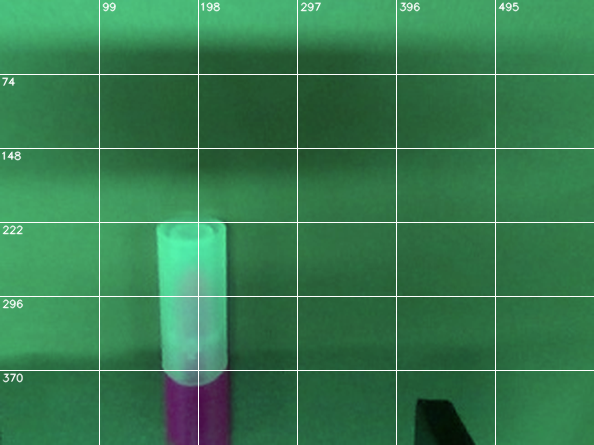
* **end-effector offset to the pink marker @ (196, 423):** 3 mm to the left; 3 mm down; 3 mm forward
